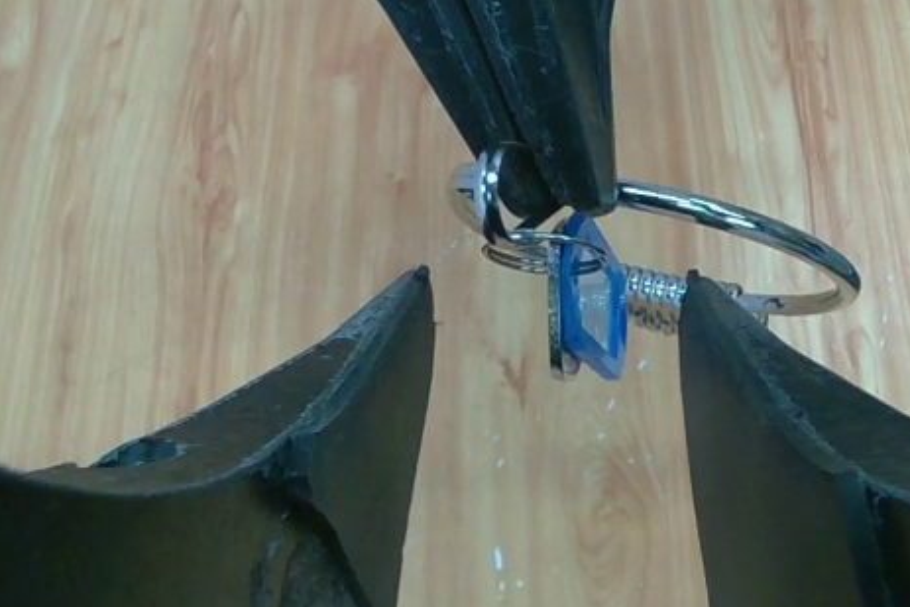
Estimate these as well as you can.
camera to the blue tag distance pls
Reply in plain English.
5.2 in.
